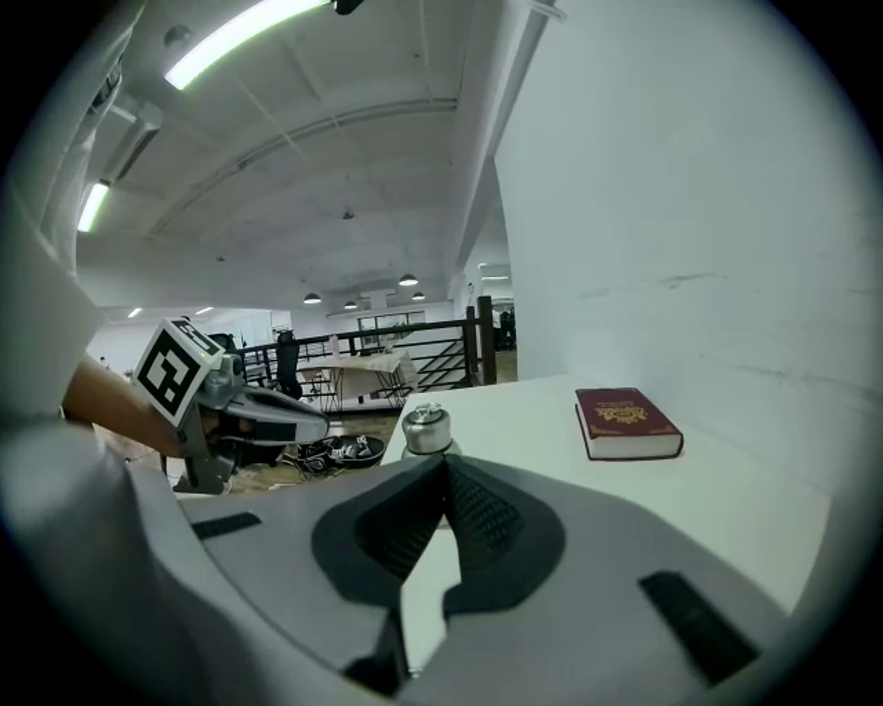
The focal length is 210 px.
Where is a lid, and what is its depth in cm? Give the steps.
Position in the image: (424, 421)
Edge pixels: (403, 431), (450, 428)
Apparent span = √((450 − 403)² + (431 − 428)²) = 47 px
Physical span ≈ 4.9 cm
Distance = focal length × physical span / apparent span = 210 × 4.9 / 47 = 21.9 cm
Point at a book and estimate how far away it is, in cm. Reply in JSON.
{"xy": [628, 424], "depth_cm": 27.5}
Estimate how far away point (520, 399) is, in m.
0.58
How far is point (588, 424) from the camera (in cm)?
30.6
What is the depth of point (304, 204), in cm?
300.9
